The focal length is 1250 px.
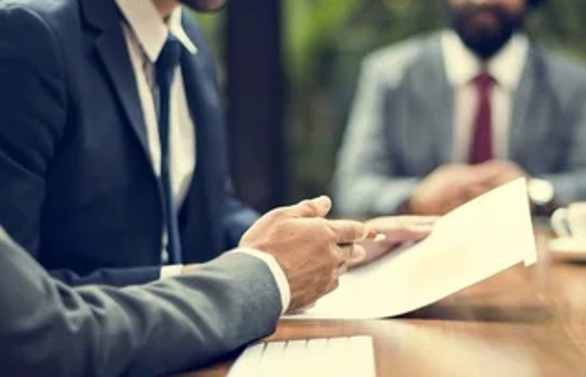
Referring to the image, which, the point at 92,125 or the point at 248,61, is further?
the point at 248,61

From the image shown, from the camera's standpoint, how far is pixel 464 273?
1.50 metres

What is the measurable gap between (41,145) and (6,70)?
11 cm

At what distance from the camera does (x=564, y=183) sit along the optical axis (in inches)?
127

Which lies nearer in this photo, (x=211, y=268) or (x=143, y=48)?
(x=211, y=268)

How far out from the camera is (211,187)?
207cm

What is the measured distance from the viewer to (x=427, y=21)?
3.74 m

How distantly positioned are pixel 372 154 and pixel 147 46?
1587 millimetres

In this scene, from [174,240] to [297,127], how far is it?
73.8 inches

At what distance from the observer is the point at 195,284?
1291 mm

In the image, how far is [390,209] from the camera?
3.08 m

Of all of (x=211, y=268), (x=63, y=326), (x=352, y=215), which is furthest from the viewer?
(x=352, y=215)

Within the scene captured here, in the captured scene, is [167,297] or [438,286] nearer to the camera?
[167,297]

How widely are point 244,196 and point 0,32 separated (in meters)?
1.99

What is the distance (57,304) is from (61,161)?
668mm

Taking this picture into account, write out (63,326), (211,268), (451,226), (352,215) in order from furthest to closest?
(352,215), (451,226), (211,268), (63,326)

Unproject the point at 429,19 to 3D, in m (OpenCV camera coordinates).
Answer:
(0.41, -0.51, 3.75)

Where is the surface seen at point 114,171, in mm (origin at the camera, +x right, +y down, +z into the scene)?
(-252, -25, 1786)

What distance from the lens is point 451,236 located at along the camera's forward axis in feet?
5.40

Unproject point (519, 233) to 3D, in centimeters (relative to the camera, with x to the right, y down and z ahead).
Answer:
(27, 5, 147)

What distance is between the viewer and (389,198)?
3157 mm

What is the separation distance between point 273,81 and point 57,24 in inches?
75.9

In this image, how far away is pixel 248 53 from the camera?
12.0 ft
